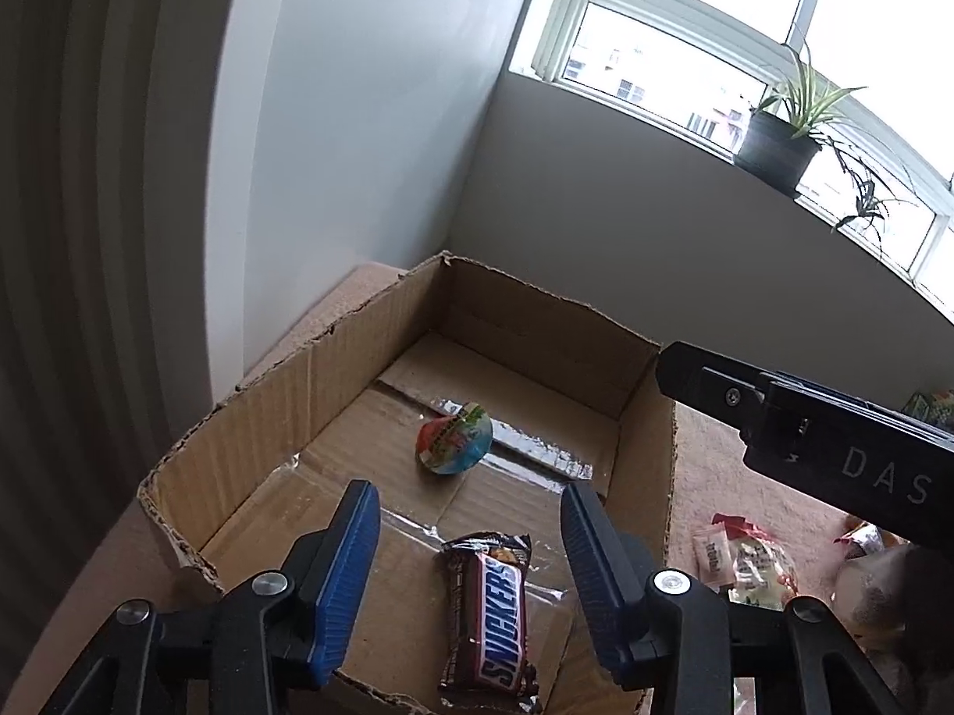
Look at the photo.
the small round colourful snack physical width: 3 cm
the small round colourful snack maximum length: 4 cm
the open cardboard box vs the small round colourful snack closest: the open cardboard box
